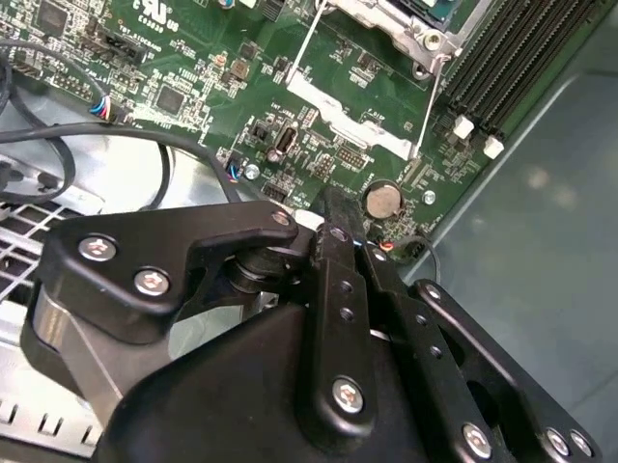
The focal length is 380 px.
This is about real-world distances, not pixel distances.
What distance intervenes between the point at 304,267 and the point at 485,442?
65mm

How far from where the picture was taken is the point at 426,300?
12.0 cm

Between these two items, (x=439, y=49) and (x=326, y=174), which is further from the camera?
(x=326, y=174)

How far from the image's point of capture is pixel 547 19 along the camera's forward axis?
17.9 centimetres

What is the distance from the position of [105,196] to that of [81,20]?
0.306ft

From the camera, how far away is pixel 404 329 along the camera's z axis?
9.3cm

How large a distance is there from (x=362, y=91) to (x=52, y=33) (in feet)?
0.481

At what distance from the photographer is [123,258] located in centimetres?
7.3

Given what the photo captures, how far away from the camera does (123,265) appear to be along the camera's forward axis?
7.2 cm

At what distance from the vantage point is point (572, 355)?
12.8 centimetres

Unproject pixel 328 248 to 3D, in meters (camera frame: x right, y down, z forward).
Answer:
(0.007, 0.006, 0.120)

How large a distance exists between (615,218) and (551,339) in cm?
5.0

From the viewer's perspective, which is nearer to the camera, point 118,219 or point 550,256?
point 118,219

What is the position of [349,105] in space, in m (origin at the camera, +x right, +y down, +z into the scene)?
(0.021, -0.063, 0.195)

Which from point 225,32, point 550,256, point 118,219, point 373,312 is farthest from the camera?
point 225,32

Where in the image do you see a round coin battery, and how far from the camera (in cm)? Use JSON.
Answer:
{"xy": [383, 200], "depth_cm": 21.4}

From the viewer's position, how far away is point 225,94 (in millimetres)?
189

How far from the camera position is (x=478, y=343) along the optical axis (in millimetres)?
107
